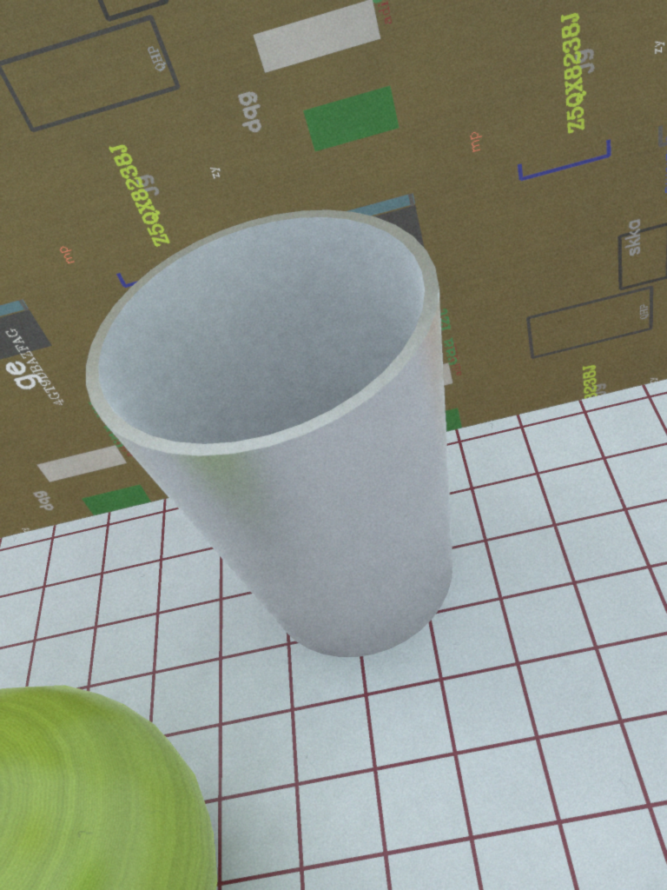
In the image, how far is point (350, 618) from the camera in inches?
8.86

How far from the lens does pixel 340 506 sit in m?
0.186

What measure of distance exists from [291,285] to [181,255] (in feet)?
0.097

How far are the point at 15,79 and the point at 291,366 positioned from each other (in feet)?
1.277

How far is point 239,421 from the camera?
0.247 m

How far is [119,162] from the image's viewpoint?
571mm

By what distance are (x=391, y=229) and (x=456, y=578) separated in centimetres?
10.4

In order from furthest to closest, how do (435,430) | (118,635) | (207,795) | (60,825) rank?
1. (118,635)
2. (207,795)
3. (435,430)
4. (60,825)

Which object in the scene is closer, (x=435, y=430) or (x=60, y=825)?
(x=60, y=825)

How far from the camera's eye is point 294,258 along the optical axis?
0.224 m

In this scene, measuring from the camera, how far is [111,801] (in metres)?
0.166

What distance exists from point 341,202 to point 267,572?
445 mm

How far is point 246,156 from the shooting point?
0.576 metres

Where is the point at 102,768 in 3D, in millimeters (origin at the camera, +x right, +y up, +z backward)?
(-45, -63, -170)

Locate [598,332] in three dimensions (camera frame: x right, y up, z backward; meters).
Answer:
(0.215, 0.091, -0.710)

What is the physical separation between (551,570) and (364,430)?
10.1 cm

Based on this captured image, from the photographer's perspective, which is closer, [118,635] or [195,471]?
[195,471]

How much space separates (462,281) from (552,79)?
0.157 m

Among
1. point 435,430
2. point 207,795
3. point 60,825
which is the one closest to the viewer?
point 60,825

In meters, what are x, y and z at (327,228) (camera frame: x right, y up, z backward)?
(-0.001, 0.053, -0.215)

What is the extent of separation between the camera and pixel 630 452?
269 millimetres

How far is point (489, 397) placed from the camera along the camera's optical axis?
2.464 feet
